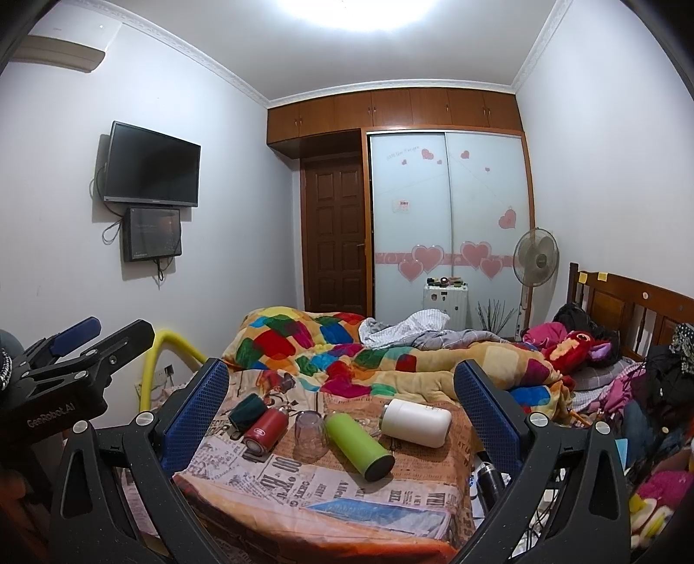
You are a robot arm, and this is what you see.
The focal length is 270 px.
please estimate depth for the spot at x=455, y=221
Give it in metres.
~2.10 m
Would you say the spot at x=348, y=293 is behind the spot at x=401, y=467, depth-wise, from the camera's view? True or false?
true
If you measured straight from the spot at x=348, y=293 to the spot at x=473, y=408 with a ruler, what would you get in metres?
~3.02 m
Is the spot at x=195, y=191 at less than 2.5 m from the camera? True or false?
true
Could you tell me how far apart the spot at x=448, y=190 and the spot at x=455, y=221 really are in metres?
~0.28 m
